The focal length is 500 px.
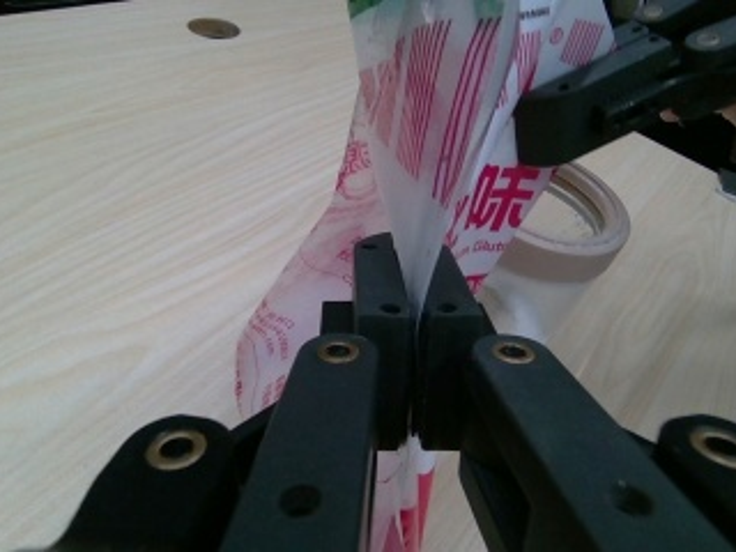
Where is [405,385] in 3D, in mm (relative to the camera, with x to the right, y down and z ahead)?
(6, 19, 85)

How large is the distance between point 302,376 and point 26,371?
0.196 metres

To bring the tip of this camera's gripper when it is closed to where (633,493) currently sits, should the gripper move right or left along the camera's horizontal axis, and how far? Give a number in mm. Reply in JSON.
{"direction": "right", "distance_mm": 18}

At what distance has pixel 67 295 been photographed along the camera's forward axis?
0.782 feet

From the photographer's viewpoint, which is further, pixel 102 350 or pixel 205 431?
pixel 102 350

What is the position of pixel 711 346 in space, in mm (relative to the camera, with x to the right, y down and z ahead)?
(214, 44, 311)

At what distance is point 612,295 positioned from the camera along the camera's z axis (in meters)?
0.326

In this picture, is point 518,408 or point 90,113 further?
point 90,113

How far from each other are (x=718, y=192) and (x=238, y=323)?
453mm

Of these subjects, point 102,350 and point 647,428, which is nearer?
point 102,350

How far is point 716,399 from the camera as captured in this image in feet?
0.923

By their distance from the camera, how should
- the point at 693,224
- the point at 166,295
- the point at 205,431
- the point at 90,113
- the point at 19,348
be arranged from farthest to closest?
the point at 693,224 → the point at 90,113 → the point at 166,295 → the point at 19,348 → the point at 205,431

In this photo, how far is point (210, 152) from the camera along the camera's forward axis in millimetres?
340

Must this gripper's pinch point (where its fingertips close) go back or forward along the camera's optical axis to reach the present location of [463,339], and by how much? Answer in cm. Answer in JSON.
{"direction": "back", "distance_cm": 3.0}

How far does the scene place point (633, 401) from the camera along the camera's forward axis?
26.8cm

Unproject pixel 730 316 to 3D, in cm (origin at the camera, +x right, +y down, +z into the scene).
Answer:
(24.4, 2.7, 33.6)

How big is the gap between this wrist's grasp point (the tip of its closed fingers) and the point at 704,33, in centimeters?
12.8

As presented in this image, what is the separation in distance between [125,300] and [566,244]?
204mm

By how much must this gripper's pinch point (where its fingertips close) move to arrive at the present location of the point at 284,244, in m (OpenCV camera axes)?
(-0.058, -0.020, 0.182)

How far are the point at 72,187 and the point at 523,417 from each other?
1.008 feet

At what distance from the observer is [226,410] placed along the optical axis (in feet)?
0.709

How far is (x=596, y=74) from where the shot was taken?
150 millimetres

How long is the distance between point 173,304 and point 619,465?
23.1 cm

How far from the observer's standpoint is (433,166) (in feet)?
0.289

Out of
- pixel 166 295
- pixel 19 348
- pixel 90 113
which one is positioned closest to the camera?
pixel 19 348

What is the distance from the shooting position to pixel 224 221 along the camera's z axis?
0.974 feet

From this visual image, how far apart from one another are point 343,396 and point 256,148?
1.045 ft
